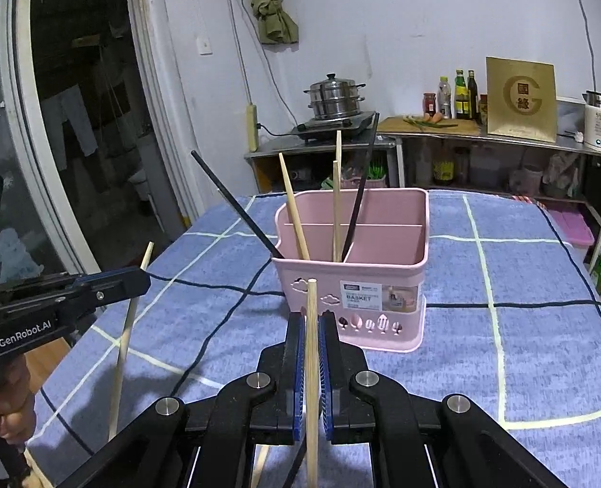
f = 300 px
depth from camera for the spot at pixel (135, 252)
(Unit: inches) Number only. 89.8
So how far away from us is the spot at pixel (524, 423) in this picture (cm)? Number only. 16.3
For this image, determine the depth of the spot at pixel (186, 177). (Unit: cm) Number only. 124.6
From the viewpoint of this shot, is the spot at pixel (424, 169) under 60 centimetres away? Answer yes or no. no
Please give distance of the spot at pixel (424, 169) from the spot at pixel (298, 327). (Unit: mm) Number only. 1493
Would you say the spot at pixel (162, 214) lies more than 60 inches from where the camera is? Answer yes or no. yes
